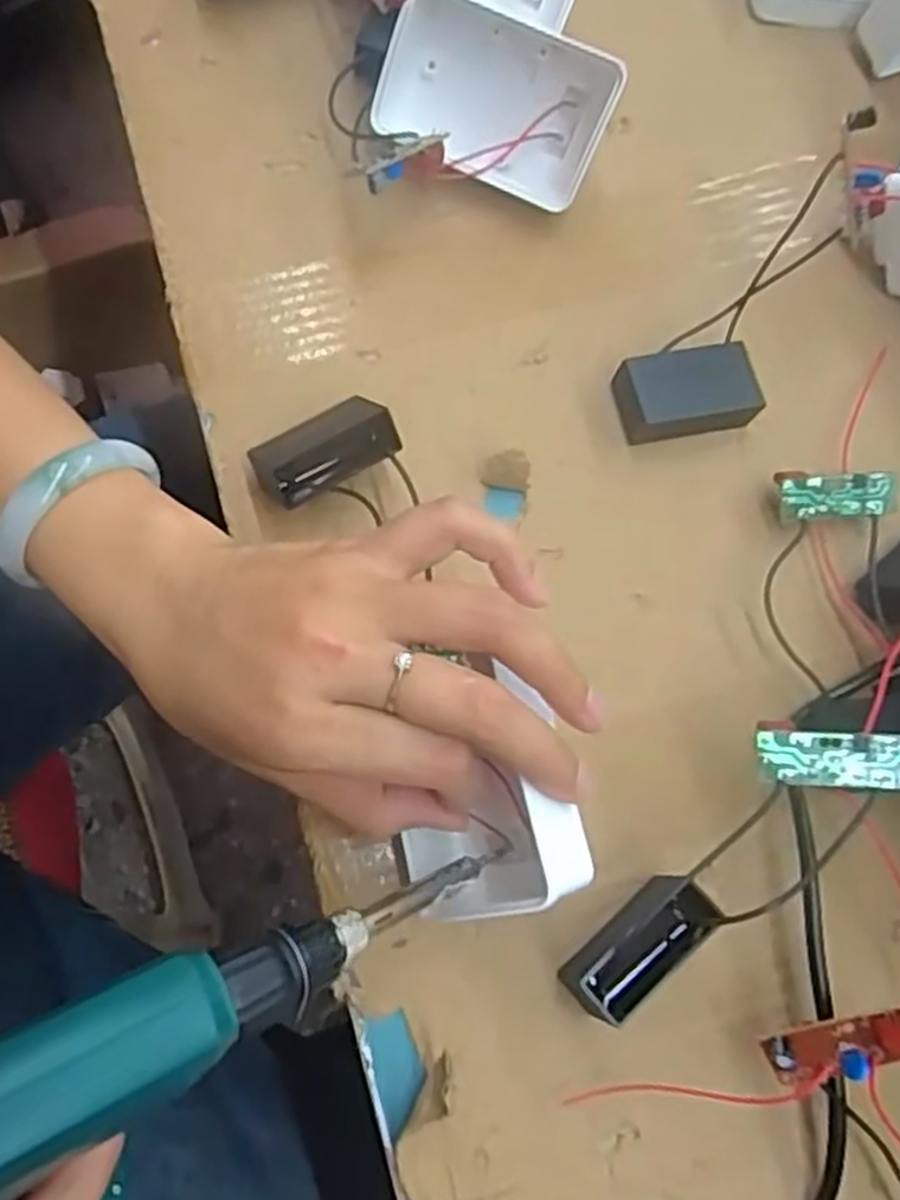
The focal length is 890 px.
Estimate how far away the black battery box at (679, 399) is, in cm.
34.2
